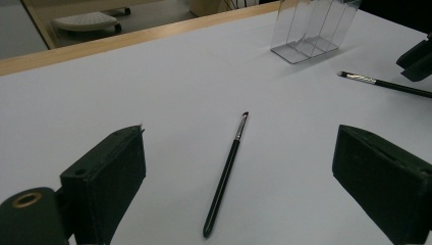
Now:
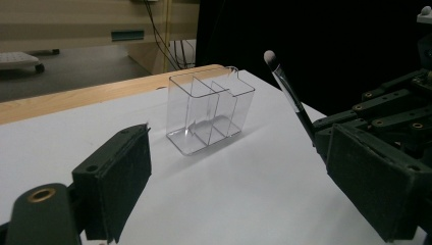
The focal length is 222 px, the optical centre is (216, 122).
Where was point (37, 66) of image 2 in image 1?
[116, 26]
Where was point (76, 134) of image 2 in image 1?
[198, 48]
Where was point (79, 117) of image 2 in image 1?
[195, 38]
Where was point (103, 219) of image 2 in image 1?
on the gripper
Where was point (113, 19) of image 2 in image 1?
out of view
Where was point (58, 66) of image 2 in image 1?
[131, 25]
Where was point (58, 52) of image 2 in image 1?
[129, 12]
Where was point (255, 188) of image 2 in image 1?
[361, 89]
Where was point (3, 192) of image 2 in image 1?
[165, 81]
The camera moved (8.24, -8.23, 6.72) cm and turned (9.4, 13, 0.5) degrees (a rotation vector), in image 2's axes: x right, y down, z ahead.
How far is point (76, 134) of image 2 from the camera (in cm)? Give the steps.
Same point in image 1: (198, 48)
Lens distortion: small
Without the rotation = (198, 48) rotated by (-9.4, -13, -0.5) degrees = (147, 85)
Disparity in x = 147 - 76 = 71 px
Pixels from centre = 147 - 216 = -69 px
Depth = (focal length * move right - pixels from centre * move ahead) / disparity = (222 * 8.24 - (-69) * 6.72) / 71 = (1829.28 - (-463.68)) / 71 = 2292.96 / 71 = 32.3 cm
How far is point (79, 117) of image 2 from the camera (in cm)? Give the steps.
Same point in image 1: (195, 38)
Lens distortion: small
Without the rotation = (195, 38) rotated by (-9.4, -13, -0.5) degrees = (144, 75)
Disparity in x = 144 - 79 = 65 px
Pixels from centre = 144 - 216 = -72 px
Depth = (focal length * move right - pixels from centre * move ahead) / disparity = (222 * 8.24 - (-72) * 6.72) / 65 = (1829.28 - (-483.84)) / 65 = 2313.12 / 65 = 35.6 cm
